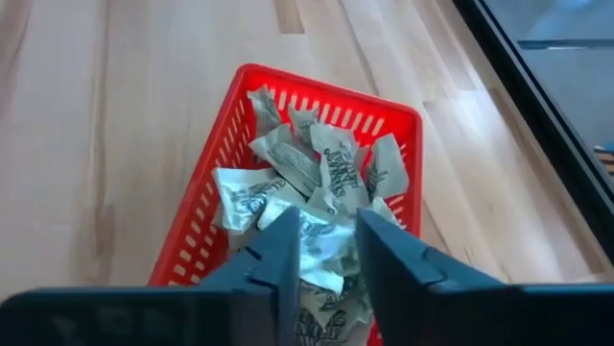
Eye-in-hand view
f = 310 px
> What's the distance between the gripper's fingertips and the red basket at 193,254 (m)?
The separation between the fingertips and the red basket at 193,254 measures 0.078 m.
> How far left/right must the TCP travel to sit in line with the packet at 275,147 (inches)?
Laterally, the packet at 275,147 lies away from the gripper tips by 1.1 in left.
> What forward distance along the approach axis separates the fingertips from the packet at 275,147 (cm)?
The gripper's remaining advance to be level with the packet at 275,147 is 8.1 cm.
